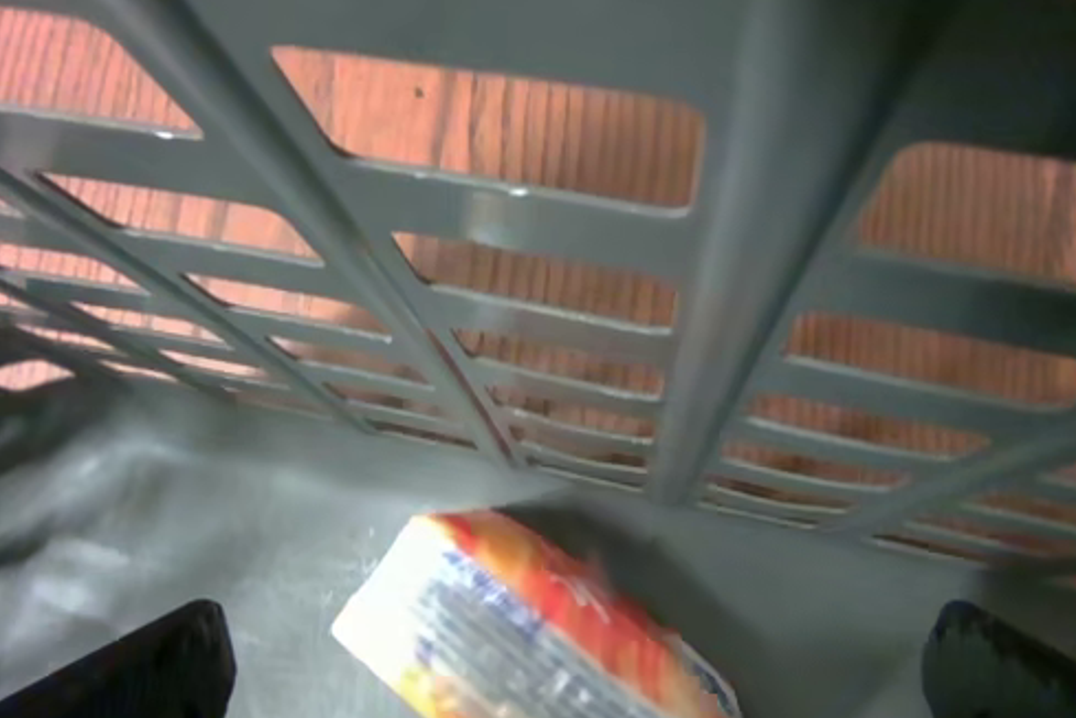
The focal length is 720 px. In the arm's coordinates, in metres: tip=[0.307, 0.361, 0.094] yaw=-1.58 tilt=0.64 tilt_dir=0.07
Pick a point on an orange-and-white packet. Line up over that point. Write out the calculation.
Orange-and-white packet: at (533, 644)
Going straight down, the gripper lands at: (588, 592)
Error right in the image ≈ -0.008 m
Error up in the image ≈ -0.008 m
Image right, in the arm's axes = (cos(yaw), sin(yaw)) = (cos(-1.58), sin(-1.58)) = (-0.009, -1.000)
Image up, in the arm's axes = (-sin(yaw), cos(yaw)) = (1.000, -0.009)
Move = error right · image right + error up · image up = -0.008 · (-0.009, -1.000) + (-0.008) · (1.000, -0.009) = (-0.008, 0.008) m
Target = tip + move = (0.307, 0.361) + (-0.008, 0.008) = (0.299, 0.369) m
Distance to move = √((-0.008)² + 0.008²) = 0.011 m
Lined up before moving (within 0.02 m)? 0.011 < 0.02, so yes
